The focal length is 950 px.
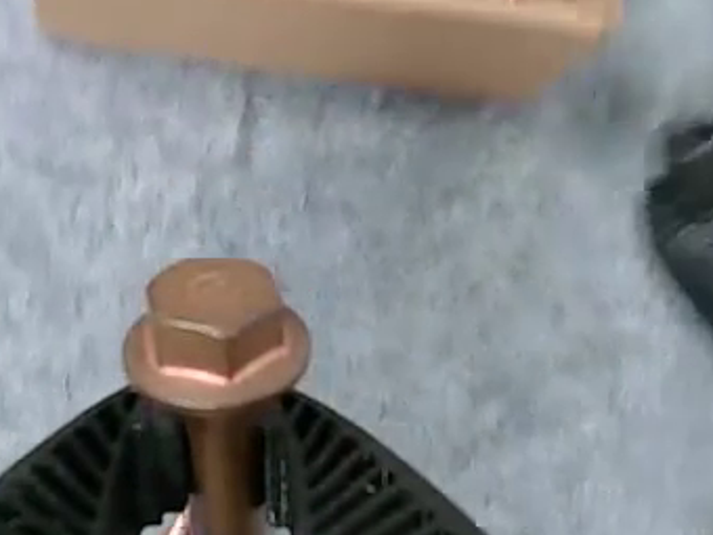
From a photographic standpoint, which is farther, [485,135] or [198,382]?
[485,135]

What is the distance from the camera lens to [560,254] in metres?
0.365

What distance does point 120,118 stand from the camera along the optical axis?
335 mm

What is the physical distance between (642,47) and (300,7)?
160mm

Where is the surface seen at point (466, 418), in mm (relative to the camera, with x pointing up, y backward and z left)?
(-53, -341, -38)

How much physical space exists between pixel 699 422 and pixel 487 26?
0.161 m

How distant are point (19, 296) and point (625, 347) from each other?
0.218 meters

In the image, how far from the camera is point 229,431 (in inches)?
4.62

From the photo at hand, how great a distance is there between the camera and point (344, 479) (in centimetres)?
10.8

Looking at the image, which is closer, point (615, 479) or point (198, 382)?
point (198, 382)

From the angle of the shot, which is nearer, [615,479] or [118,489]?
[118,489]

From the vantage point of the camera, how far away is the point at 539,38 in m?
0.325

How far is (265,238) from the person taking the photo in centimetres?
33.9

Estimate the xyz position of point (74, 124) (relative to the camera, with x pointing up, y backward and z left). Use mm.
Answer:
(51, -333, 101)

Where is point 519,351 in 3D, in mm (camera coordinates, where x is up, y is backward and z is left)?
(-30, -351, -58)

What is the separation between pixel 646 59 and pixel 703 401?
0.135 meters

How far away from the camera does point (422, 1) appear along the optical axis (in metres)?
0.301

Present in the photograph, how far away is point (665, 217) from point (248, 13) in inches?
5.75

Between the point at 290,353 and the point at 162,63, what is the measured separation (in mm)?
246

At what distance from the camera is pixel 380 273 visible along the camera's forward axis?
13.59 inches

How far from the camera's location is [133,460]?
4.49 inches
